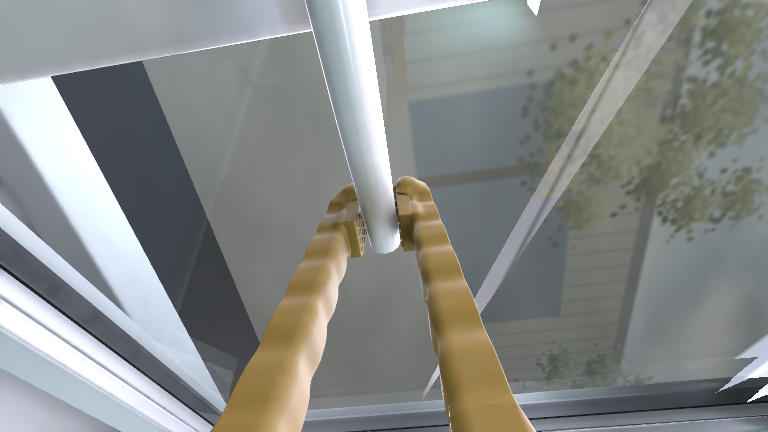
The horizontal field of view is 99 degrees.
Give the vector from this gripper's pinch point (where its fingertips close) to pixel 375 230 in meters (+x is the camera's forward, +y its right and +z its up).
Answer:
(-0.024, -0.003, -0.013)

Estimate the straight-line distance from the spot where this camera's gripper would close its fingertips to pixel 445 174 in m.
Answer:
1.99

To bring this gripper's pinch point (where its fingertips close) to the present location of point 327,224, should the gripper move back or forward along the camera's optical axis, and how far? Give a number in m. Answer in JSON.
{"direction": "back", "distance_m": 0.032}

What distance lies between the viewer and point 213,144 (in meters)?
2.05

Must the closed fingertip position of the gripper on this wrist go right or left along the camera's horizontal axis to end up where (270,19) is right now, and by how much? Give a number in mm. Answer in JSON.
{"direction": "left", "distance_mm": 46}

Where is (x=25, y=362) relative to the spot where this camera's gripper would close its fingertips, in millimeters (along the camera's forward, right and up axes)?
(140, -339, -145)

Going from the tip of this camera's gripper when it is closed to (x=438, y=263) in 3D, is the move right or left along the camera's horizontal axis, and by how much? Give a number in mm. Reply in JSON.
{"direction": "right", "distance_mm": 18}

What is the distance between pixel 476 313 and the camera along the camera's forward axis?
0.08m

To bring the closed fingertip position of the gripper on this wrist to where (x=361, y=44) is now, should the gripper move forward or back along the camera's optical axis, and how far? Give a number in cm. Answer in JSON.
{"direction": "back", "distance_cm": 7.4}

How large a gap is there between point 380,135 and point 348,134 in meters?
0.01

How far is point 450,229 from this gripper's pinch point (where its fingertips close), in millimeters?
2152

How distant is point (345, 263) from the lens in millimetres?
132

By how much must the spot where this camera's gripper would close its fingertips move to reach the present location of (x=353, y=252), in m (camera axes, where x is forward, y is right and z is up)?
(-0.029, -0.012, -0.022)

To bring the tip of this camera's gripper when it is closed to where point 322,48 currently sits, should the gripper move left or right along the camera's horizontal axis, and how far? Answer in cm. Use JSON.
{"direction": "left", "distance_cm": 1.8}

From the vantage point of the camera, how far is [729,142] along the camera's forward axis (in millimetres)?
1984

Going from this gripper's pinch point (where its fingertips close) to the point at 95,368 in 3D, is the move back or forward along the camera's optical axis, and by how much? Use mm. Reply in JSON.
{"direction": "forward", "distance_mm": 178}

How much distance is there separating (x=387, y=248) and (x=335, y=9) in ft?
0.33

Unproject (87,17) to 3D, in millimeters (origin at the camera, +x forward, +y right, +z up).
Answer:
(135, -121, 81)

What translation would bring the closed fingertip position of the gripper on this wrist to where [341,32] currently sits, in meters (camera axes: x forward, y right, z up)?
(-0.078, -0.011, 0.047)
